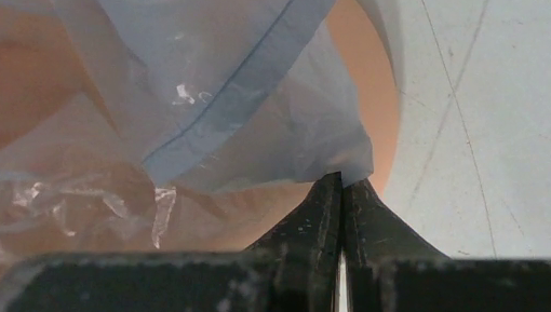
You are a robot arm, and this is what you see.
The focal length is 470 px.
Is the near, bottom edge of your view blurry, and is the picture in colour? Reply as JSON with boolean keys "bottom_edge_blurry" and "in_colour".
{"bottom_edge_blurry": true, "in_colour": true}
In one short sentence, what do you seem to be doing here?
I seem to be gripping or handling the edge of a thin, see-through plastic bag.
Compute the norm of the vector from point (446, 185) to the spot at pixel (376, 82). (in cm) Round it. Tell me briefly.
The distance is about 7 cm.
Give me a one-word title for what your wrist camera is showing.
Plastic
